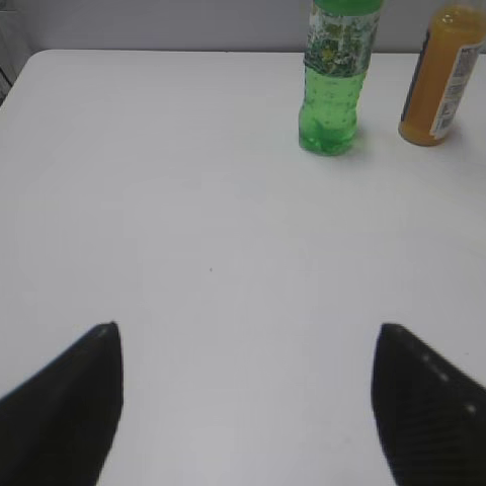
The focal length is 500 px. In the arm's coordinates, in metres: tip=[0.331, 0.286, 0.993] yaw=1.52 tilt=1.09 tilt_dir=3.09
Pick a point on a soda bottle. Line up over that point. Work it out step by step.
Soda bottle: at (334, 85)
Going straight down, the gripper lands: below the image
Gap right in the image ≈ 0.081 m
Gap up in the image ≈ 0.323 m
Image right, in the arm's axes = (cos(yaw), sin(yaw)) = (cos(1.52), sin(1.52)) = (0.051, 0.999)
Image up, in the arm's axes = (-sin(yaw), cos(yaw)) = (-0.999, 0.051)
Move = gap right · image right + gap up · image up = 0.081 · (0.051, 0.999) + 0.323 · (-0.999, 0.051) = (-0.319, 0.097) m
Goal = tip + move = (0.331, 0.286) + (-0.319, 0.097) = (0.012, 0.383) m
Distance to move = √((-0.319)² + 0.097²) = 0.333 m
Lined up before moving (within 0.02 m)? 0.333 ≥ 0.02, so no
